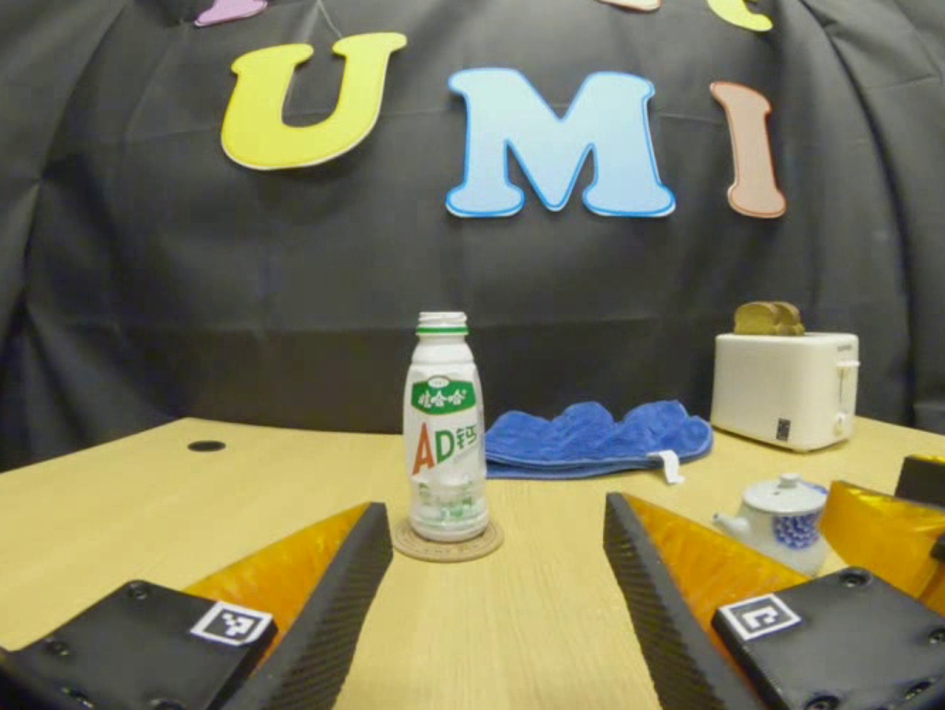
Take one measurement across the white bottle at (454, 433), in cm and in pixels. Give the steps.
Actual size ≈ 5.7 cm
Opposite edges: (405, 437), (484, 431)
Size in the image = √((484 - 405)² + (437 - 431)²) = 79 px
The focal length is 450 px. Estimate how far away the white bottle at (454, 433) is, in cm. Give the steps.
Distance = focal length · actual size / size in the image = 450 · 5.7 / 79 = 32.5 cm
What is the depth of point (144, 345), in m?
0.632
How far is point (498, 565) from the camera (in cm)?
27.6
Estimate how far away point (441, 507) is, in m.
0.304
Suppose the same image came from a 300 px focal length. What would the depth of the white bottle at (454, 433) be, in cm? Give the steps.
Distance = focal length · actual size / size in the image = 300 · 5.7 / 79 = 21.6 cm
